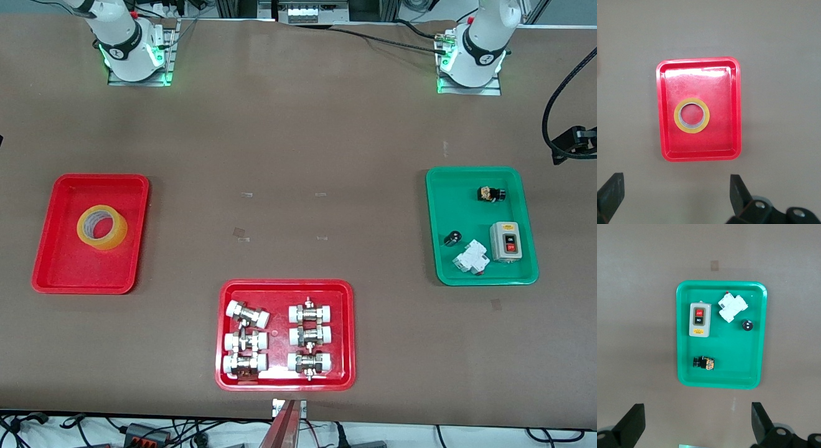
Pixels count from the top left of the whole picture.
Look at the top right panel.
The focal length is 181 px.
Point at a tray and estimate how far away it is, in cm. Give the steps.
Location: (727, 139)
Endpoints: (697, 59), (701, 160)
Size in the image = √((701 − 697)² + (160 − 59)²) = 101 px
Physical size ≈ 32.8 cm
Depth = focal length × physical size / size in the image = 181 × 32.8 / 101 = 58.8 cm
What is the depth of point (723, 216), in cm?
65.4
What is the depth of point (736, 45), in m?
0.578
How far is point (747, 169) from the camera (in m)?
0.628
